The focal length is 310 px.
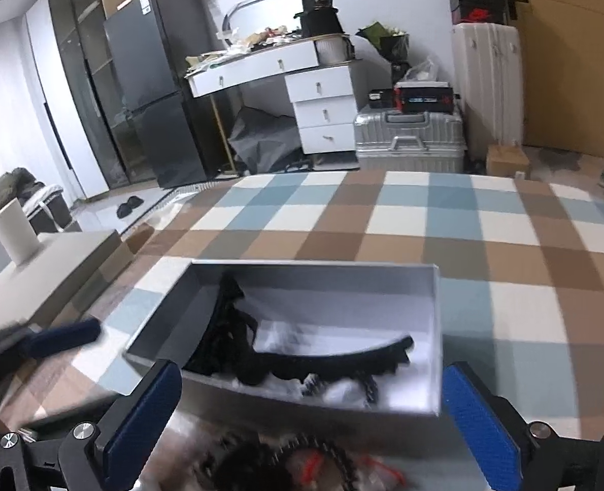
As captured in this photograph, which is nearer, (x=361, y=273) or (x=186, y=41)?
(x=361, y=273)

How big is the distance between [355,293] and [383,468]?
114mm

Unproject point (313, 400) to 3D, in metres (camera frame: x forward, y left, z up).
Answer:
(0.122, -0.005, -0.066)

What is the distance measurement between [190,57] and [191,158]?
0.707 metres

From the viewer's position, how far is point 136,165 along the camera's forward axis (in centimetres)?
226.7

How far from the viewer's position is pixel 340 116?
1.505 meters

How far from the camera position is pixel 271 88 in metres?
1.956

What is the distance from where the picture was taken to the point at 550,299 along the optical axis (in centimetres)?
19.8

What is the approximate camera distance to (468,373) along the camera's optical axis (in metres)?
0.088

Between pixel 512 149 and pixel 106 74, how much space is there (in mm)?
2667

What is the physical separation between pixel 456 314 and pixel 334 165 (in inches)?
59.15

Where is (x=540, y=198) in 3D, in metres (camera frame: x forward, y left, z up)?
(0.321, -0.311, 0.069)

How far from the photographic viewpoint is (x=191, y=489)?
0.467ft

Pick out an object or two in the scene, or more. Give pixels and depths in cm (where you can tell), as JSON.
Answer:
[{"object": "black beaded bracelet", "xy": [320, 479]}, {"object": "pale low cabinet", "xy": [41, 275]}, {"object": "toothed black headband", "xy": [356, 359], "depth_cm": 18.5}, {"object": "open grey box", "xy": [437, 326]}]

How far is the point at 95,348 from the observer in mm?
268

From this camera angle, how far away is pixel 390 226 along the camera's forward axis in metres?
0.335

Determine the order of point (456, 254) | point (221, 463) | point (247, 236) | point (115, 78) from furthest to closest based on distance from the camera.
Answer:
1. point (115, 78)
2. point (247, 236)
3. point (456, 254)
4. point (221, 463)

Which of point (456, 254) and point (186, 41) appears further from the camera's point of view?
point (186, 41)
